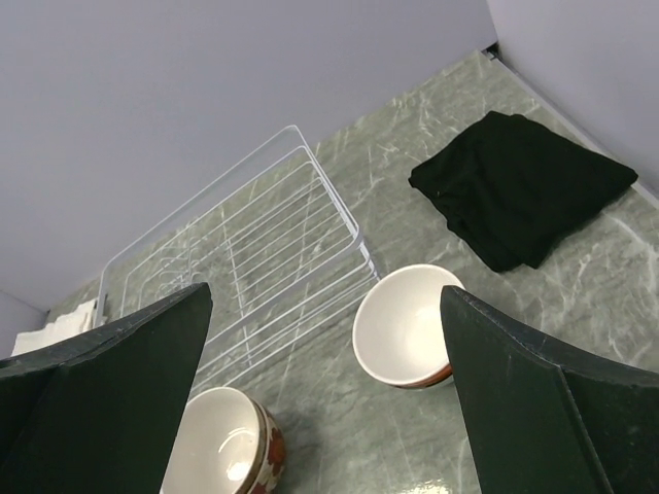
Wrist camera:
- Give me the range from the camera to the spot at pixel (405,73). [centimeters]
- 71.9 cm.
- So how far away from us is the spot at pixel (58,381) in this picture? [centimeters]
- 7.2 cm.
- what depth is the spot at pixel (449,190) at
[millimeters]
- 493 mm.
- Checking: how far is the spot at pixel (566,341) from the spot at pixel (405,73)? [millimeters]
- 537 mm.
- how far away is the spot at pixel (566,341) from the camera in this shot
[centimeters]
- 36.3 cm.
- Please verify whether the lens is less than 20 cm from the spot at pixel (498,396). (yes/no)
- Yes.
